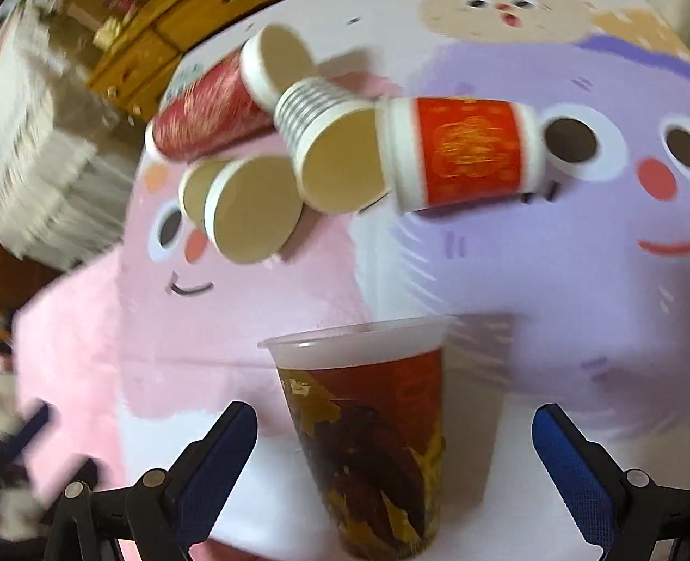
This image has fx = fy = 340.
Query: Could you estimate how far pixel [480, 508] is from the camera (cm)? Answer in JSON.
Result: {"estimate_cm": 15.4}
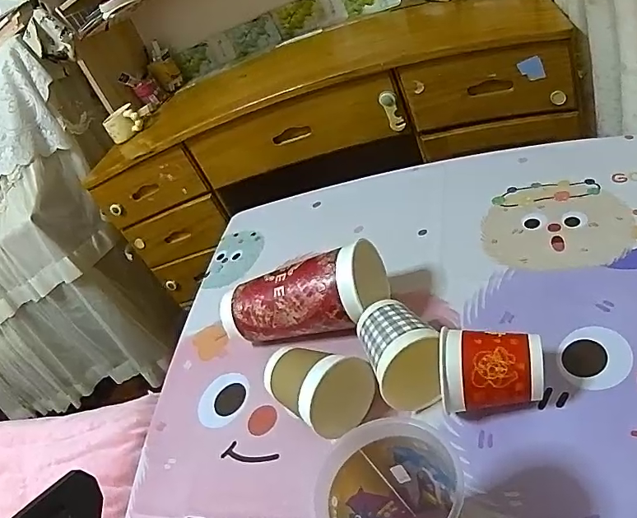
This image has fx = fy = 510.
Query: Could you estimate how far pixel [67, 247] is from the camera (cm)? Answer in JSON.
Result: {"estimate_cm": 135.1}
